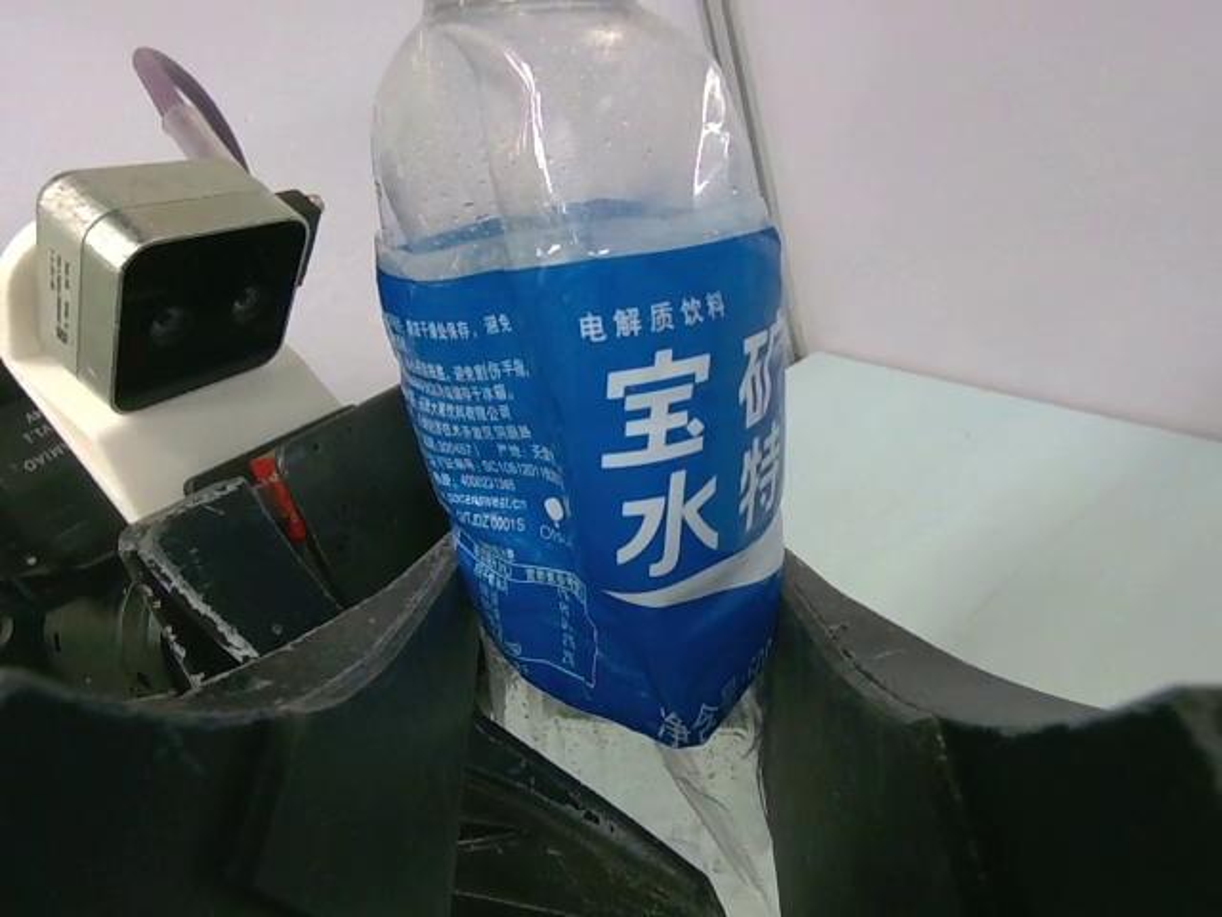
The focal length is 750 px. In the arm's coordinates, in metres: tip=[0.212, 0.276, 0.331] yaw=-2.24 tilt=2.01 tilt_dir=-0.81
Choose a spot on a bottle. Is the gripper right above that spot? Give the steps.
Bottle: at (579, 243)
Going straight down, the gripper lands: below the image
Gap right in the image ~ 0.017 m
Gap up in the image ~ -0.047 m (measured parallel to the ground, though from here the point appears above the landing spot)
Image right, in the arm's axes = (cos(yaw), sin(yaw)) = (cos(-2.24), sin(-2.24)) = (-0.620, -0.784)
Image up, in the arm's axes = (-sin(yaw), cos(yaw)) = (0.784, -0.620)
Move = gap right * image right + gap up * image up = 0.017 * (-0.620, -0.784) + (-0.047) * (0.784, -0.620) = (-0.047, 0.016) m
Goal = tip + move = (0.212, 0.276) + (-0.047, 0.016) = (0.165, 0.292) m
Length of the move = sqrt((-0.047)**2 + 0.016**2) = 0.050 m
Lined up (within 0.02 m)? 0.050 >= 0.02, so no
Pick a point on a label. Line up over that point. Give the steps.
Label: at (596, 402)
Going straight down, the gripper lands: below the image
Gap right in the image ~ 0.014 m
Gap up in the image ~ -0.050 m (measured parallel to the ground, though from here the point appears above the landing spot)
Image right, in the arm's axes = (cos(yaw), sin(yaw)) = (cos(-2.24), sin(-2.24)) = (-0.620, -0.784)
Image up, in the arm's axes = (-sin(yaw), cos(yaw)) = (0.784, -0.620)
Move = gap right * image right + gap up * image up = 0.014 * (-0.620, -0.784) + (-0.050) * (0.784, -0.620) = (-0.048, 0.020) m
Goal = tip + move = (0.212, 0.276) + (-0.048, 0.020) = (0.164, 0.296) m
Length of the move = sqrt((-0.048)**2 + 0.020**2) = 0.052 m
Lined up to begin with (within 0.02 m)? 0.052 >= 0.02, so no
